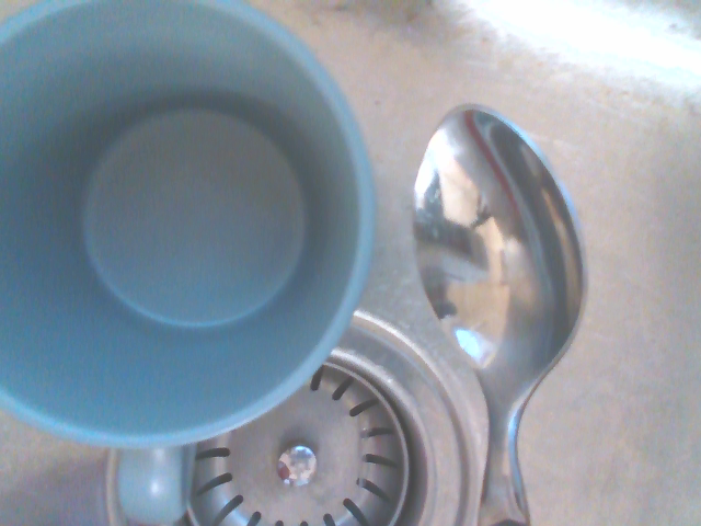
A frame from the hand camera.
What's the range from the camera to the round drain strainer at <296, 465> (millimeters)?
about 225 millimeters

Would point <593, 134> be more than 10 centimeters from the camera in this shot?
yes

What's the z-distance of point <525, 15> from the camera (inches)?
about 8.6 inches

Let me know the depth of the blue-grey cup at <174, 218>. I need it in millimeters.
about 204 millimeters

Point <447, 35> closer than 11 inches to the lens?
yes

